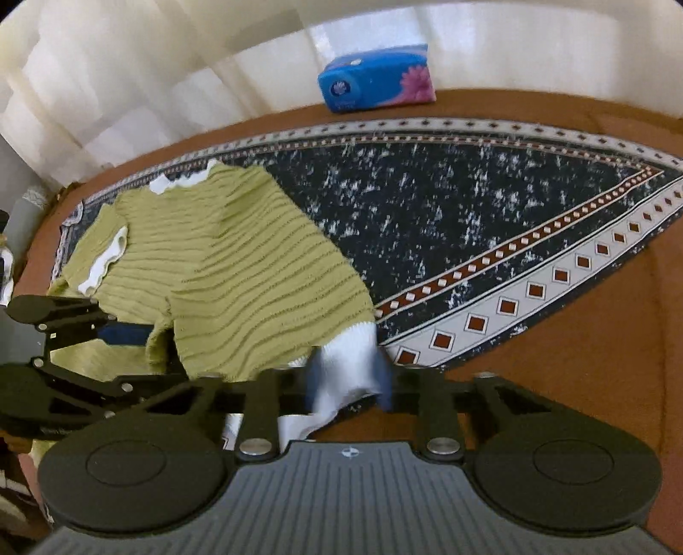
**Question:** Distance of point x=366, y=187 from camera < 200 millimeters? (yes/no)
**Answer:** no

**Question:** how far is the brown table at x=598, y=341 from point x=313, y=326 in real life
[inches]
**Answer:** Close to 6.0 inches.

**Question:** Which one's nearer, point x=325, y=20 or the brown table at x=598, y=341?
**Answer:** The brown table at x=598, y=341 sits closer.

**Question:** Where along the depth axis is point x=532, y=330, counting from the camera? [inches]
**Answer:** Approximately 5.7 inches.

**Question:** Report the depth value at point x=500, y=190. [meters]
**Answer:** 0.204 meters from the camera.

